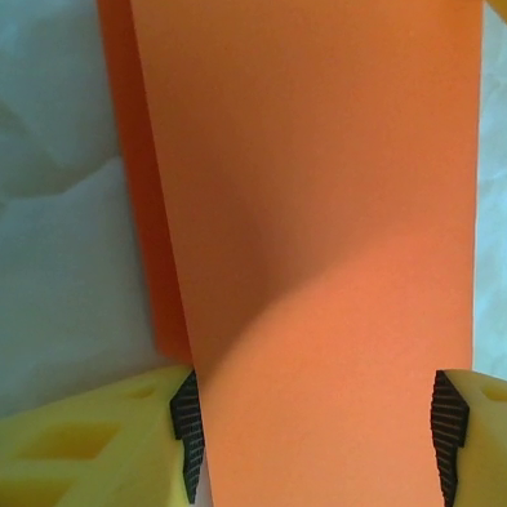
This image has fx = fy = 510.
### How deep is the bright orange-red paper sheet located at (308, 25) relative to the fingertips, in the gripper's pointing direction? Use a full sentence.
The along-axis distance from the fingertips to the bright orange-red paper sheet located at (308, 25) works out to 33 mm.

